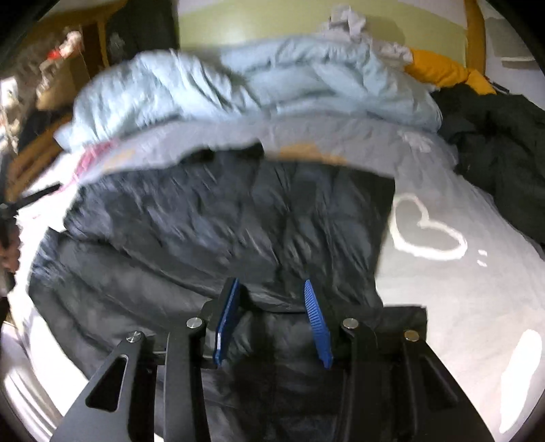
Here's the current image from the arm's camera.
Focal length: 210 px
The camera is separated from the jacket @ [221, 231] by 0.211 meters.
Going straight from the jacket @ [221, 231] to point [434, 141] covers 0.611 meters.
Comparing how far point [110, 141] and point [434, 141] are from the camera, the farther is point [110, 141].
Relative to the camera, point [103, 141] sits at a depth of 0.573 meters.
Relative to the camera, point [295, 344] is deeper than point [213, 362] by 0.066 meters.
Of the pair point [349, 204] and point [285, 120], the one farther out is point [285, 120].
